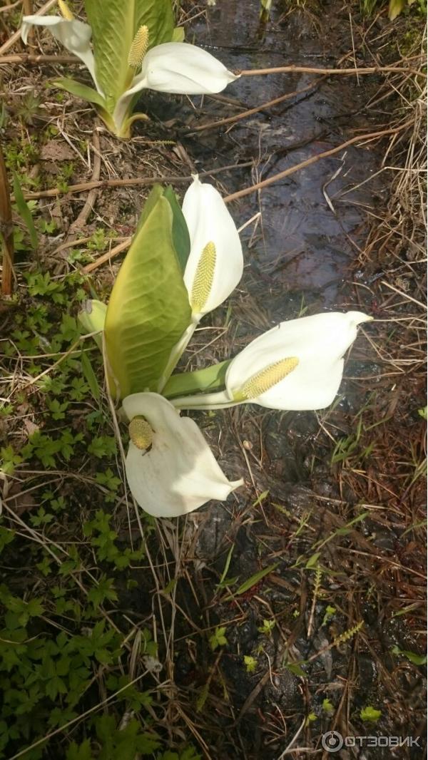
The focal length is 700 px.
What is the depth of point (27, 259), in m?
0.923
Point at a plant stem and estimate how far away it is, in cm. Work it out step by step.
Pixel: (176, 356)
Edges: (158, 391), (194, 322)
Size in pixels = √((194 - 158)² + (391 - 322)²) = 78 px
Actual size ≈ 9.4 cm
Depth = focal length · actual size / size in pixels = 700 · 9.4 / 78 = 84.4 cm
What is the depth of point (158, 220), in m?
0.660
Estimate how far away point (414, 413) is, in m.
1.068
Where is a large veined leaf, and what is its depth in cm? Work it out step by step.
Pixel: (145, 308)
Edges: (130, 393), (165, 198)
Size in pixels = √((165 - 130)² + (393 - 198)²) = 198 px
Actual size ≈ 20.4 cm
Depth = focal length · actual size / size in pixels = 700 · 20.4 / 198 = 72.1 cm
